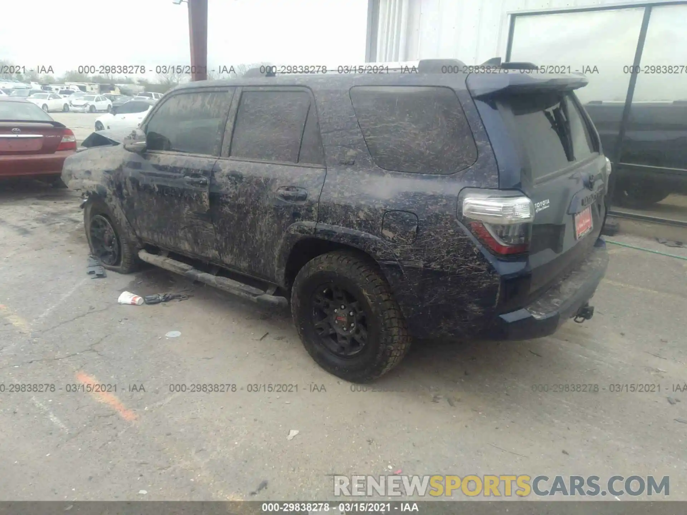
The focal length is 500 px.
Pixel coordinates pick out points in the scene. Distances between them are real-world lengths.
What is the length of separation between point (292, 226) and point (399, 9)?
20.3 ft

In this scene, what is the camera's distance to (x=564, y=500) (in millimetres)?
2383

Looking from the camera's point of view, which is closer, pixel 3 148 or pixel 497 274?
pixel 497 274

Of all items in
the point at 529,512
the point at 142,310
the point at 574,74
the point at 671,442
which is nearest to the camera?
the point at 529,512

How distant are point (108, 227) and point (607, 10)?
6378 millimetres

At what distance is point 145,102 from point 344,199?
1975 centimetres

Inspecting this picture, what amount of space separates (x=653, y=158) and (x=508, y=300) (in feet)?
16.8

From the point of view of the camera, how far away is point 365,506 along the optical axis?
235 centimetres

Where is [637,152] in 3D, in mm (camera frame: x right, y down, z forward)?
(3806, -1363, 6414)

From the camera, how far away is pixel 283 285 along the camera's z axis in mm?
3445

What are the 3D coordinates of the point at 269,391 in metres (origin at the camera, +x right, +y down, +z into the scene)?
(-0.47, 0.85, 3.15)

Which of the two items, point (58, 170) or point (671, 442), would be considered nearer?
point (671, 442)

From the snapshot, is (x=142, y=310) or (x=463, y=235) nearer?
(x=463, y=235)

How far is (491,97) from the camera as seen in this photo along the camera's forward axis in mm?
2555

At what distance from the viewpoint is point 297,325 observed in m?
3.38

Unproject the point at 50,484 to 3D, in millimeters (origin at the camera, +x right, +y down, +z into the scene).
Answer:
(-1417, 1098, 2402)

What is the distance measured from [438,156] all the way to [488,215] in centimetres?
43

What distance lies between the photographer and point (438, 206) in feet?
8.44

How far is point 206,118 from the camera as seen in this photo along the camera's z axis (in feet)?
12.6

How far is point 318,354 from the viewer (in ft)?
10.8

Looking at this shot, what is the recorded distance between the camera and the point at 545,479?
2488mm

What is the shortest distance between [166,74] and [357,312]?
21.0 feet

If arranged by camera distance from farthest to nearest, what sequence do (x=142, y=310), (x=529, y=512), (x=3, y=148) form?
(x=3, y=148) > (x=142, y=310) > (x=529, y=512)
